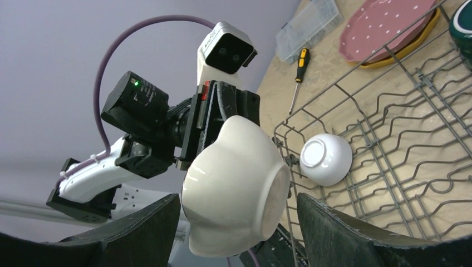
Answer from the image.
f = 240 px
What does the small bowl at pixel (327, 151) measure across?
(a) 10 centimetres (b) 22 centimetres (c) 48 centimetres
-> a
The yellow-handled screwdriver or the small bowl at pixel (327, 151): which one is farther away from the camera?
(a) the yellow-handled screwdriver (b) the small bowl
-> a
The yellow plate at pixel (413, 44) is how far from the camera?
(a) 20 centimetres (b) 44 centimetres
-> b
